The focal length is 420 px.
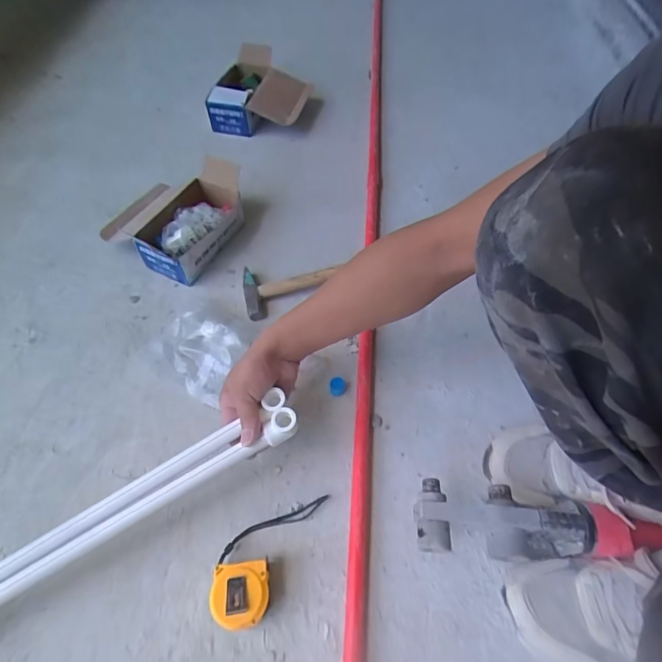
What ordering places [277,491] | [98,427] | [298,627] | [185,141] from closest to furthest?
[298,627]
[277,491]
[98,427]
[185,141]

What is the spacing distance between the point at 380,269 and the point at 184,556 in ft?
1.36

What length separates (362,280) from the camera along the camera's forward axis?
0.46m

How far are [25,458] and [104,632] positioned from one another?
0.26 m

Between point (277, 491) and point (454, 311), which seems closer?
point (277, 491)

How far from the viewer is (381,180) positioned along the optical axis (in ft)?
2.75

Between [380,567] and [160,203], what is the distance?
724 mm

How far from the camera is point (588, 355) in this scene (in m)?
0.24

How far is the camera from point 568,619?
0.41 m

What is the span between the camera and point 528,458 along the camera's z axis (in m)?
0.52

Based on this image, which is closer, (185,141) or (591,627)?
(591,627)

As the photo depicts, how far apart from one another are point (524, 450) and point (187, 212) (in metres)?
0.66

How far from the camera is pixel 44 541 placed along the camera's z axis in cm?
45.5

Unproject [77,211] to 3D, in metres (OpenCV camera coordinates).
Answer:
(-0.511, -0.242, 0.842)

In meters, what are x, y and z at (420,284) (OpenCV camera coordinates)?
(0.099, -0.051, 0.459)

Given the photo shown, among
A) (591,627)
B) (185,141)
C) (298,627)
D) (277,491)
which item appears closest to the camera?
(591,627)

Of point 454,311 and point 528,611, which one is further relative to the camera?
point 454,311

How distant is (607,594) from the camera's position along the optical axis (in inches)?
16.34

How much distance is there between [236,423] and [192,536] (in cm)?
15.1

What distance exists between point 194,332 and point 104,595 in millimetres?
344

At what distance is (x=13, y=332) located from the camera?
27.01 inches

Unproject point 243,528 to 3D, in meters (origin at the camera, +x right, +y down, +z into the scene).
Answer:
(-0.109, 0.247, 0.520)

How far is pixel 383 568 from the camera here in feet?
1.60
